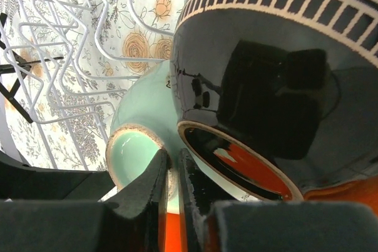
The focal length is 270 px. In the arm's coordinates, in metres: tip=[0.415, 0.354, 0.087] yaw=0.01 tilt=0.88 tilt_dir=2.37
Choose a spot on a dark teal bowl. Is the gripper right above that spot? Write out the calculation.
Dark teal bowl: pixel (308, 91)
Where the gripper would land: (244, 118)
Error right in the picture ≈ 0.070 m
Error up in the picture ≈ 0.047 m
Picture right, in the arm's axes = (cos(yaw), sin(yaw)) = (cos(0.01), sin(0.01)) = (1.000, 0.010)
Picture up, in the arm's axes = (-sin(yaw), cos(yaw)) = (-0.010, 1.000)
Move = error right · picture right + error up · picture up = 0.070 · (1.000, 0.010) + 0.047 · (-0.010, 1.000) = (0.070, 0.048) m
Goal = tip + move = (0.415, 0.354) + (0.070, 0.048) = (0.485, 0.402) m
Length of the move = √(0.070² + 0.048²) = 0.085 m
Lined up (within 0.02 m)? 0.085 ≥ 0.02, so no
